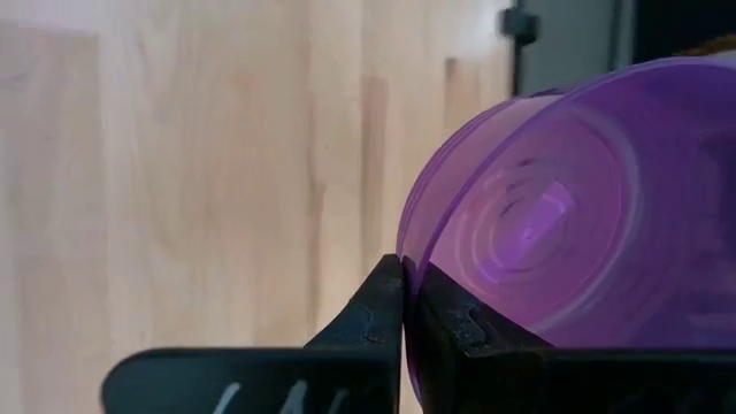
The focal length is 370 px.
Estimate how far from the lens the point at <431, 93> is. I'd estimate 0.362 metres.
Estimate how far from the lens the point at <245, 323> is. I'd estimate 0.288 metres.
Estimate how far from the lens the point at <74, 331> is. I'd estimate 0.235 metres.
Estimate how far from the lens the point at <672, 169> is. I'd estimate 0.119 metres.
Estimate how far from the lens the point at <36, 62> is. I'd estimate 0.218 metres.
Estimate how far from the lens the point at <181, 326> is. I'd estimate 0.266 metres.
